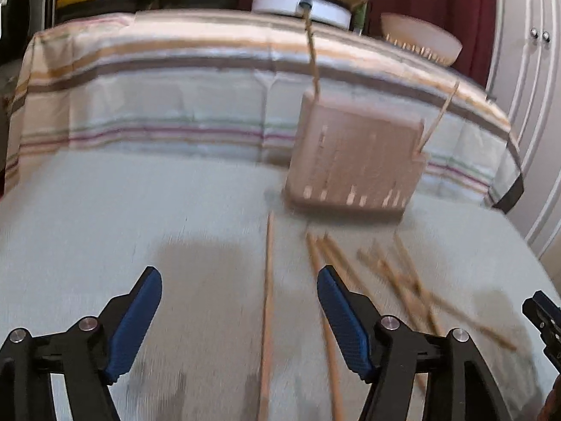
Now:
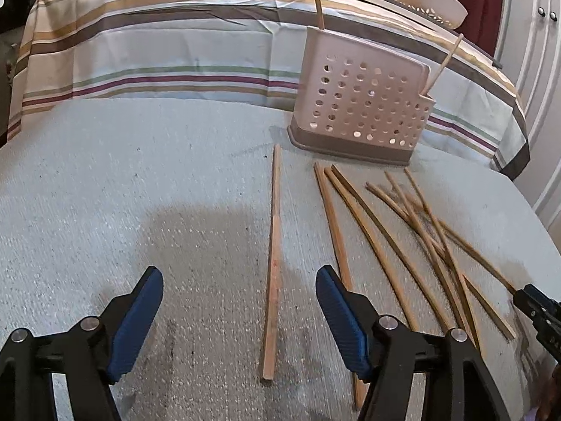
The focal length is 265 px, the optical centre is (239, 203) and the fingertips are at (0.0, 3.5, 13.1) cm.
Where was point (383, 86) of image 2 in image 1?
[377, 152]
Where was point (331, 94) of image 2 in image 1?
[325, 163]
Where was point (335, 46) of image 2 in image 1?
[330, 117]
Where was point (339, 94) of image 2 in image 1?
[333, 162]
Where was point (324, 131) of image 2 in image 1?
[318, 199]
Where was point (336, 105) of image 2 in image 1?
[329, 173]
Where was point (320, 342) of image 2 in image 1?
[308, 411]
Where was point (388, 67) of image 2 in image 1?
[382, 133]
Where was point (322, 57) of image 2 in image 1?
[316, 127]
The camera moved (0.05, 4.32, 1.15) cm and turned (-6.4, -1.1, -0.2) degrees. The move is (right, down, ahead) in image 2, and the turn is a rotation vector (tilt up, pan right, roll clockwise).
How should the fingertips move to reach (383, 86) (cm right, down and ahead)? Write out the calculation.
Same point in image 1: (377, 152)
Lens distortion: too large to triangulate
Depth ≈ 24.5 cm
Right of the camera ≈ 16.2 cm
Down from the camera ≈ -13.1 cm
From the fingertips = (right, down, depth) - fingertips = (16.2, -13.1, 24.5) - (0.0, 3.5, 13.1) = (16.2, -16.6, 11.4) cm
Is that point where the fingertips would close? no
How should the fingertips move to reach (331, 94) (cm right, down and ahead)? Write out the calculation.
Same point in image 1: (325, 163)
Lens distortion: too large to triangulate
Depth ≈ 26.2 cm
Right of the camera ≈ 10.1 cm
Down from the camera ≈ -12.0 cm
From the fingertips = (right, down, depth) - fingertips = (10.1, -12.0, 26.2) - (0.0, 3.5, 13.1) = (10.1, -15.5, 13.1) cm
Is that point where the fingertips would close? no
